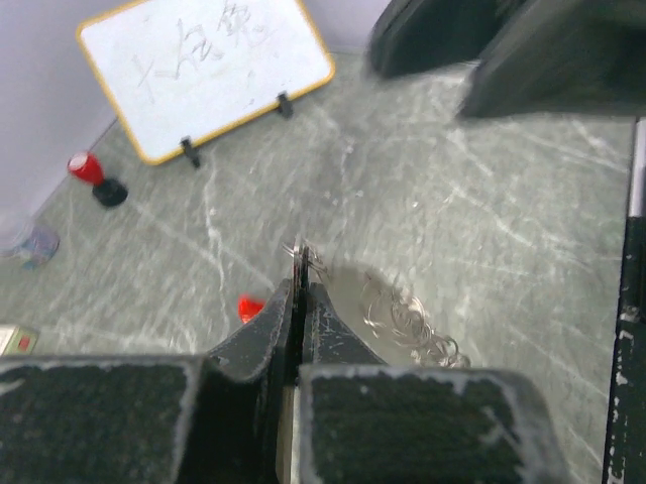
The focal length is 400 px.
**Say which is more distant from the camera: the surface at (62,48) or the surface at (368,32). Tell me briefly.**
The surface at (368,32) is deeper.

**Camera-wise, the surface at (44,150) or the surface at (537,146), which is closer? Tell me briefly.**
Looks like the surface at (537,146).

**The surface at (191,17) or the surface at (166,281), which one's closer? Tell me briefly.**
Closer: the surface at (166,281)

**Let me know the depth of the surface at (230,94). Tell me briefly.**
Approximately 54.5 cm.

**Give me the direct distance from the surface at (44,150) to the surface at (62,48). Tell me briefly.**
Around 14.5 cm, point to point.

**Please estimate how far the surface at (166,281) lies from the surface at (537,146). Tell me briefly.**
Roughly 47.2 cm in a straight line.

